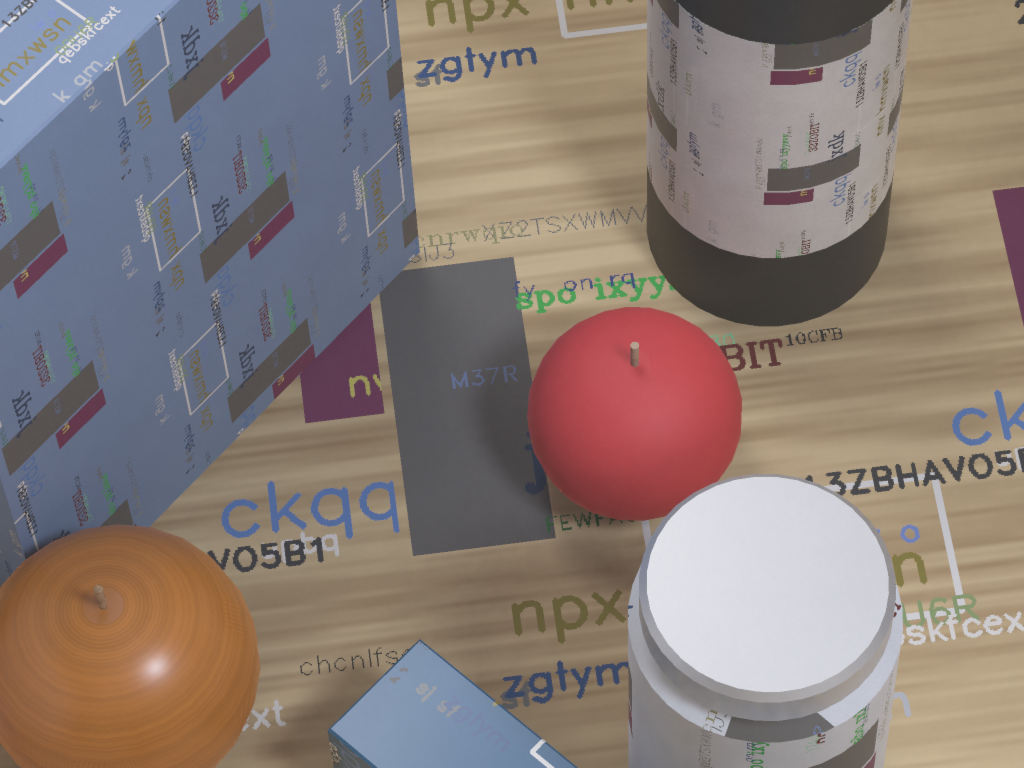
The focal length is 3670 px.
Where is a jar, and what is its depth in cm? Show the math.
Pixel: (763, 632)
Edges: (628, 621), (902, 621)
Size in pixels = 902 - 628 = 274 px
Actual size ≈ 7.2 cm
Depth = focal length × actual size / size in pixels = 3670 × 7.2 / 274 = 96.4 cm
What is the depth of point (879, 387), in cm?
112.9
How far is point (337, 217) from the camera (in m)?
1.093
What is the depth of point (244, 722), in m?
1.042
